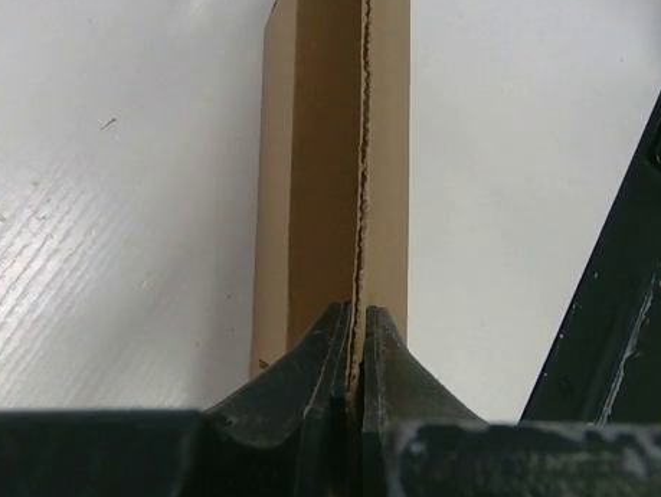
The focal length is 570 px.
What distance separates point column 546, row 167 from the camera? 39.4 cm
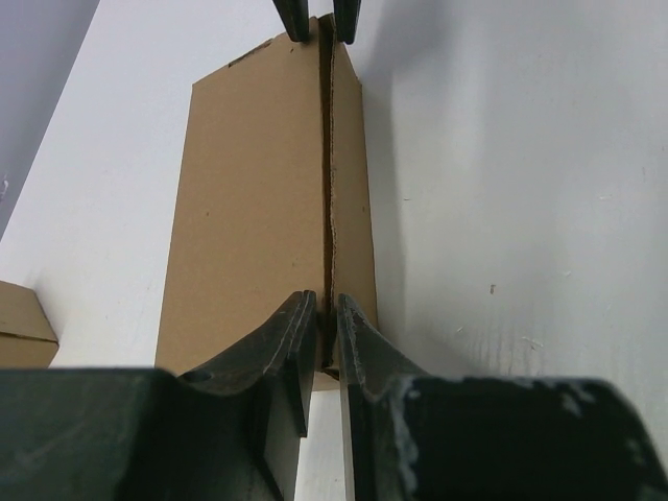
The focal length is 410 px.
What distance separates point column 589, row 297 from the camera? 15.2 cm
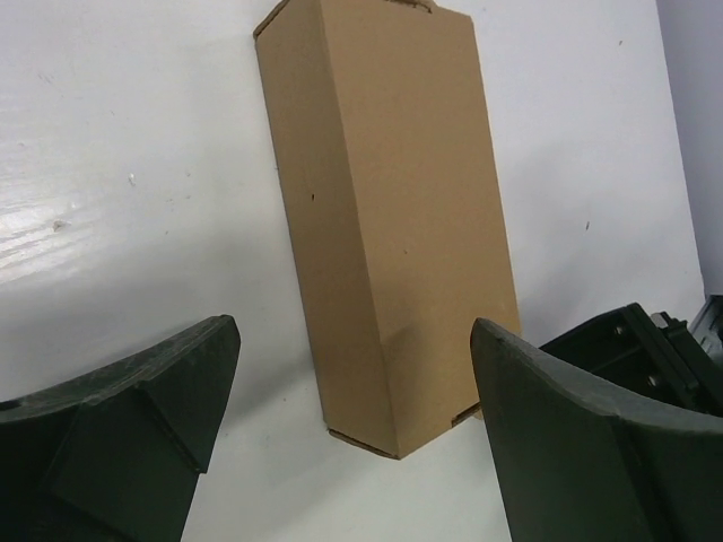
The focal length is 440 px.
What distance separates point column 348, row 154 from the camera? 15.6 cm
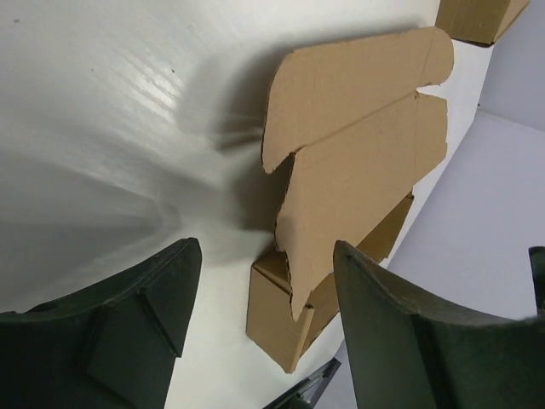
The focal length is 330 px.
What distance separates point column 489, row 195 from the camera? 79.8 cm
